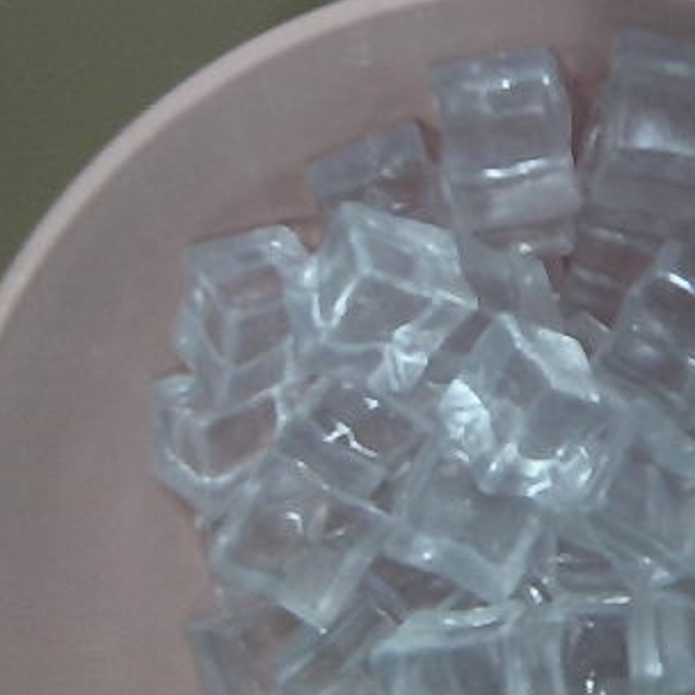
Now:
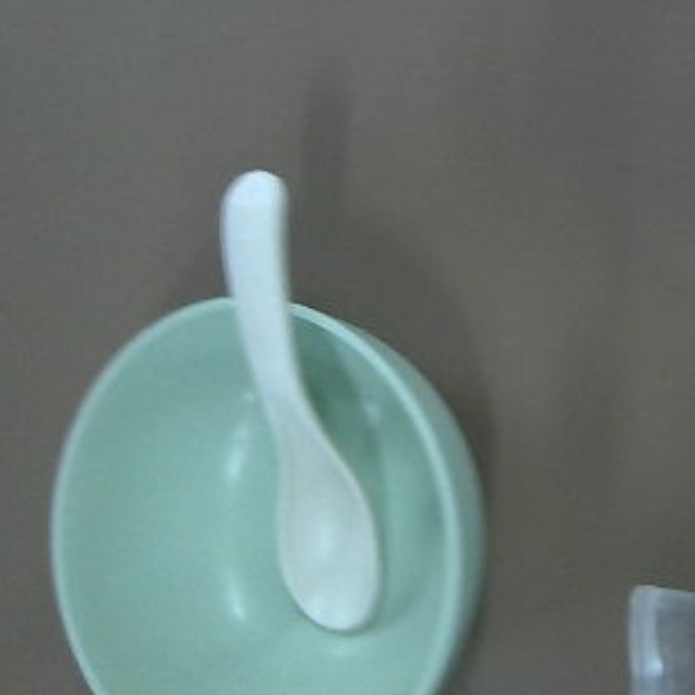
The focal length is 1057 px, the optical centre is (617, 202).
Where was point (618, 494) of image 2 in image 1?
out of view
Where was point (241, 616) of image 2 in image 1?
out of view
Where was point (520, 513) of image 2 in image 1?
out of view
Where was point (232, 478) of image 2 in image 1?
out of view
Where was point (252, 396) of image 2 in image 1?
out of view
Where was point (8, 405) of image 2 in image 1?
out of view
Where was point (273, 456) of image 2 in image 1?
out of view
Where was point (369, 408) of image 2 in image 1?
out of view
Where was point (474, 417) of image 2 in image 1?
out of view
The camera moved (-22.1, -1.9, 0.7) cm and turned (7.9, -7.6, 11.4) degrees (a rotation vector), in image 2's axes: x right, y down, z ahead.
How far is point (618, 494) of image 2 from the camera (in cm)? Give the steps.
Match in image 1: out of view, so can't triangulate
Depth by eye: about 31.8 cm
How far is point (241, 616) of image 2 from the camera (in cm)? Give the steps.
Match in image 1: out of view, so can't triangulate
Depth by eye: about 33.5 cm
